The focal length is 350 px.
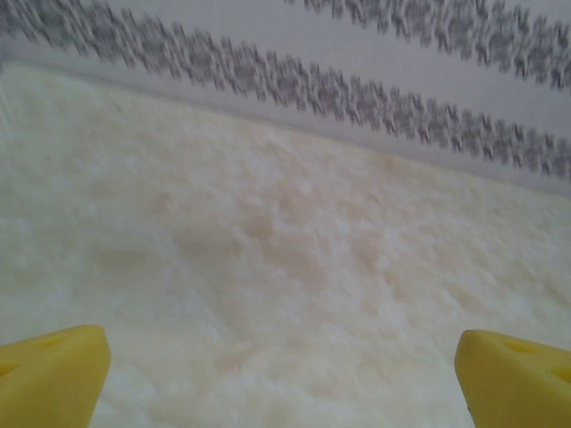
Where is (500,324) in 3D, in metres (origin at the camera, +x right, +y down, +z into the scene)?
(0.265, 0.128, 0.415)

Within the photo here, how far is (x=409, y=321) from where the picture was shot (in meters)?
0.38

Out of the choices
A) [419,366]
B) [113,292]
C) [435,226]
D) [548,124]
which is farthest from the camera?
[548,124]

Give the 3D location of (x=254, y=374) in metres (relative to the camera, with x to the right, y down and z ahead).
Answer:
(-0.022, 0.136, 0.304)

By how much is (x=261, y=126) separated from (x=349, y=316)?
30.8 cm

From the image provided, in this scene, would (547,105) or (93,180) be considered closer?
(93,180)

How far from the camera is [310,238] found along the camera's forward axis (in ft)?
1.37

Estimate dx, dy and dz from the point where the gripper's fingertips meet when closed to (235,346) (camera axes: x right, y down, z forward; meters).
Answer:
(-0.040, 0.082, 0.220)

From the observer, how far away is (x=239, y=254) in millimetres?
376

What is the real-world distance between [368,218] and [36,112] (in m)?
0.44

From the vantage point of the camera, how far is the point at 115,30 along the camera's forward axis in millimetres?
429

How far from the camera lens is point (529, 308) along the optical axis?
1.461 feet

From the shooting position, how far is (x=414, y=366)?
0.35 metres

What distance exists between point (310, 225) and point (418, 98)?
0.25 m

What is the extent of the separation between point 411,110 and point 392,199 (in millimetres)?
136

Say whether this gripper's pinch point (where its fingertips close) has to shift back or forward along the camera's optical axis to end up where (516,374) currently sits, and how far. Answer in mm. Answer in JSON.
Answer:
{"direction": "back", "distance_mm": 22}

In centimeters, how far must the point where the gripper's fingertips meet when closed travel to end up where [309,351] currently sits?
25.4

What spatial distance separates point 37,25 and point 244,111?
0.896 feet

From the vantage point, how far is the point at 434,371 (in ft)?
1.15

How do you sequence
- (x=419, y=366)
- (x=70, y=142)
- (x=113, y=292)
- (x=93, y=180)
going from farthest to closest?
(x=70, y=142)
(x=93, y=180)
(x=419, y=366)
(x=113, y=292)

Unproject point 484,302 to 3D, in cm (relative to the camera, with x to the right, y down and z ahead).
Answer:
(25.2, 10.6, 42.9)

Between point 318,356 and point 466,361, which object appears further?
point 318,356

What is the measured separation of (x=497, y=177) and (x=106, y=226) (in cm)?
61.9

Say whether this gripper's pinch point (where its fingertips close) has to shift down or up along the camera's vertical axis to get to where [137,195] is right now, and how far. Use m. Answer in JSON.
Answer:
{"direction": "up", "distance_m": 0.058}

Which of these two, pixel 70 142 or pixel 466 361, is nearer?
pixel 466 361

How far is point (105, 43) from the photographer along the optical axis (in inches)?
17.32

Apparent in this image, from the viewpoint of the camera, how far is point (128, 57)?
455 mm
